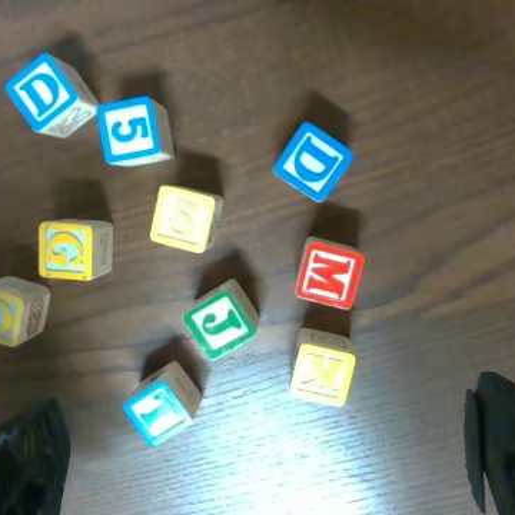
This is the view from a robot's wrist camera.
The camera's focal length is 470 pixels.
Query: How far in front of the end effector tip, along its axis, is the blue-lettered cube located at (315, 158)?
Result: About 16.1 cm, forward only.
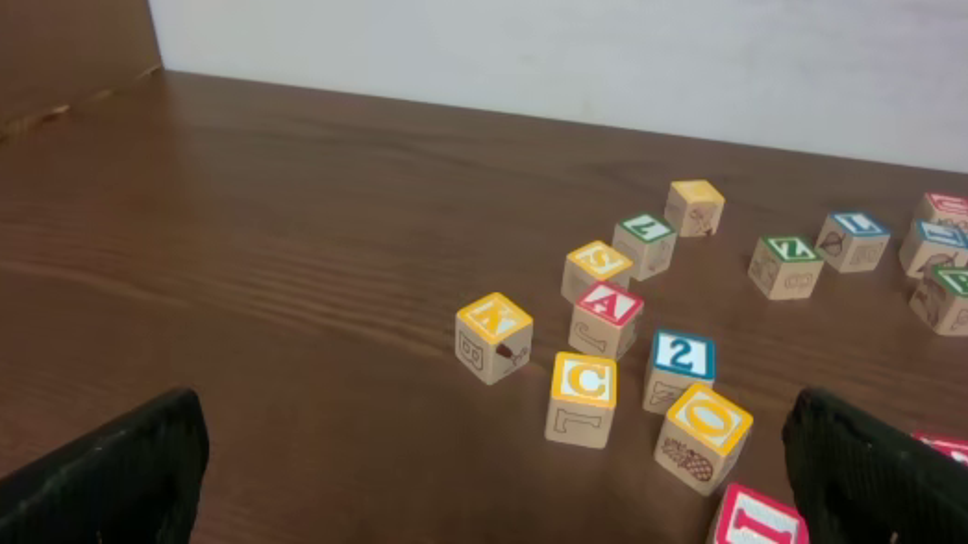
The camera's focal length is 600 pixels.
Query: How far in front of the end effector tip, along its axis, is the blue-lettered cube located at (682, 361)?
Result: About 15.9 cm, forward only.
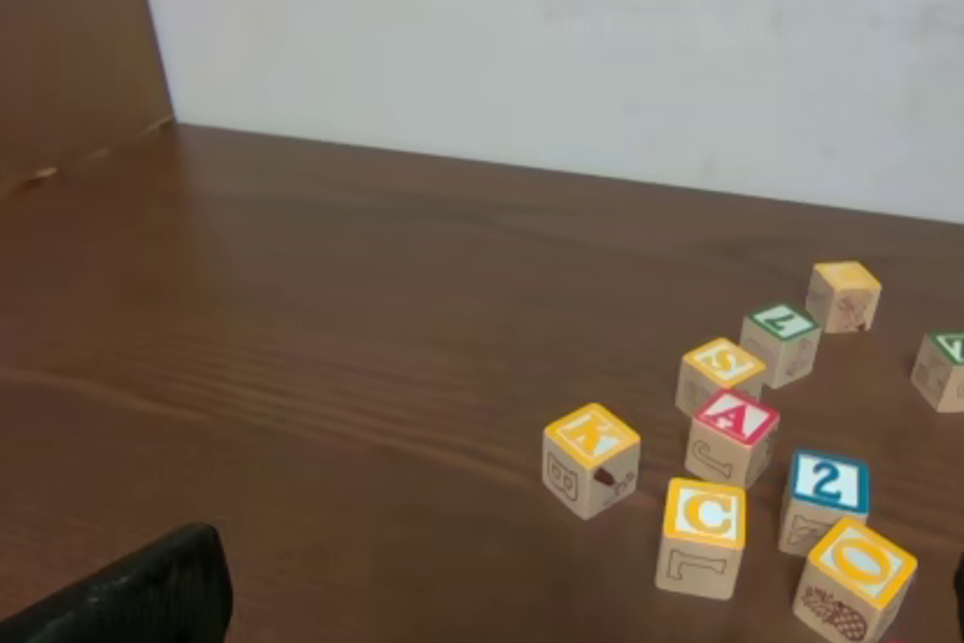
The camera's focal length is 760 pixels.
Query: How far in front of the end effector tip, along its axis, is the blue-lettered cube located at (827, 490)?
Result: About 15.9 cm, forward only.
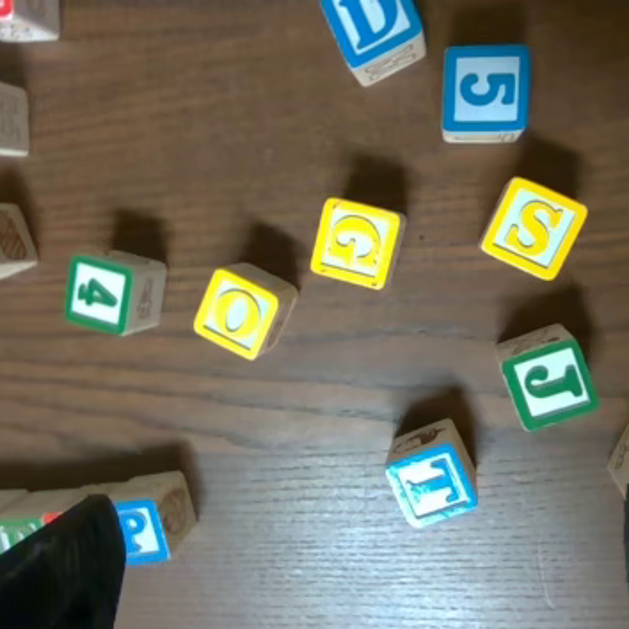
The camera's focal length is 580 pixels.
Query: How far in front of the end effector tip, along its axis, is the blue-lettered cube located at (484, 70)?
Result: About 15.3 cm, forward only.
